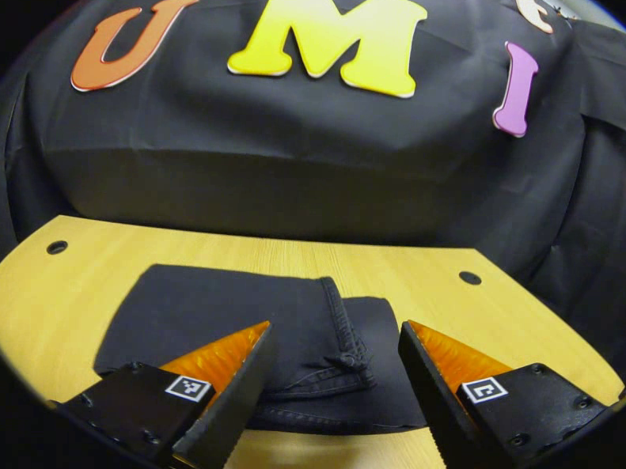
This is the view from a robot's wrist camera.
[INFO] depth of the point at 425,91 (m): 0.354
[INFO] straight-line distance the point at 384,68 to the point at 139,228 (m): 0.578
[INFO] farther one between the point at 229,350 and the point at 473,160: point at 473,160
[INFO] the point at 139,228 camera range (m): 0.443
[INFO] which nearer the point at 384,68 vs the point at 253,384: point at 253,384
[INFO] Euclidean the point at 253,384–the point at 473,160 (m): 0.564
[INFO] the point at 388,41 range from camera (m): 0.299
